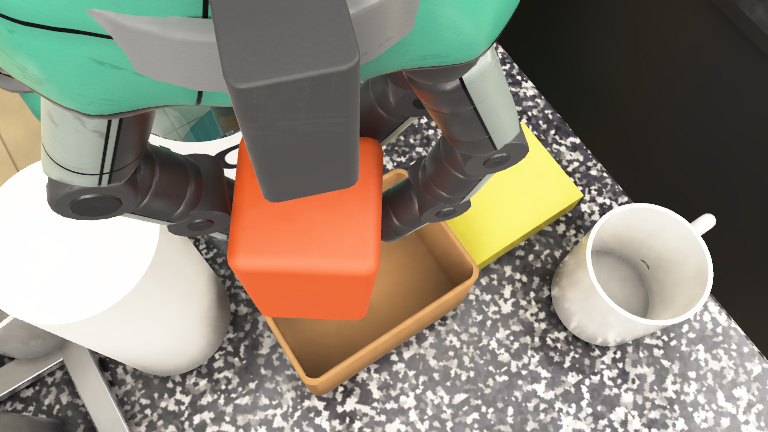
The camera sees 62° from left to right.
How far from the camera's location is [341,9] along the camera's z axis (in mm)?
68

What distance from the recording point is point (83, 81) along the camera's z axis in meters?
0.09

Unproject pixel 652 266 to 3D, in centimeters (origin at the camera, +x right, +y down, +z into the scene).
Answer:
(20.6, 3.9, 49.4)

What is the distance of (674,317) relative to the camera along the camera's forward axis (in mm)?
431

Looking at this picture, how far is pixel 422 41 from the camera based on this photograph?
0.10 metres

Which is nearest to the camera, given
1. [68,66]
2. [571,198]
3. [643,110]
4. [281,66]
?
[281,66]

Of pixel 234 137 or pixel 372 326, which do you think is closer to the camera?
pixel 234 137

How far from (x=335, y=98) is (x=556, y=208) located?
45.8 cm

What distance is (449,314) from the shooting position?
0.50 metres

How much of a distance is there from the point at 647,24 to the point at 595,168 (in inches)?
12.10

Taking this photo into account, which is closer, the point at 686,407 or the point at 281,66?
the point at 281,66

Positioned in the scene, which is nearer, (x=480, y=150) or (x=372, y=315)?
(x=480, y=150)

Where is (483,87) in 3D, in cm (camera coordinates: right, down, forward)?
(2.0, -2.6, 12.9)

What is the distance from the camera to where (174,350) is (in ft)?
1.37

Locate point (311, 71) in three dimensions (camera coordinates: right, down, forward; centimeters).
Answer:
(-0.7, -1.5, 6.6)

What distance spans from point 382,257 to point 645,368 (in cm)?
22.0

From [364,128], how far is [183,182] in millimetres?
53

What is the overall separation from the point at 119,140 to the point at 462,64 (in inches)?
2.83

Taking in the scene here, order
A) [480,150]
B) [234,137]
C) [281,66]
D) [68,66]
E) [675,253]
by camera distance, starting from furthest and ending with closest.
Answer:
[675,253] > [234,137] > [480,150] > [68,66] > [281,66]

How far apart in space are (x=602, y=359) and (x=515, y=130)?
0.39m

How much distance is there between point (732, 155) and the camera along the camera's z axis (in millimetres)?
753

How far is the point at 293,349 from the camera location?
1.588 ft

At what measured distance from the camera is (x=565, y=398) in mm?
483
